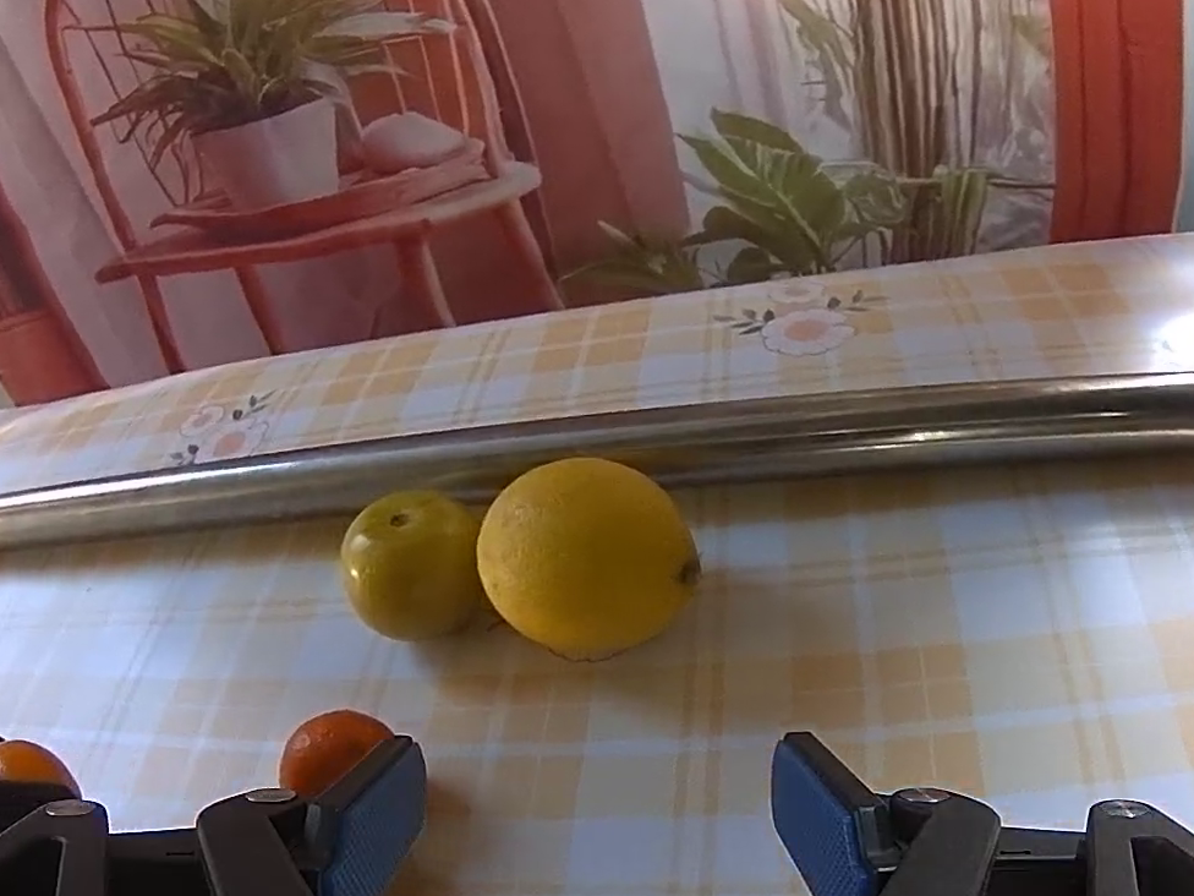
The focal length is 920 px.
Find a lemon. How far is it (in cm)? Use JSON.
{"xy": [590, 562], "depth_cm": 24.4}
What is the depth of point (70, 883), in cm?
6.8
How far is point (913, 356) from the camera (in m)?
0.343
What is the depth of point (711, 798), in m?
0.229
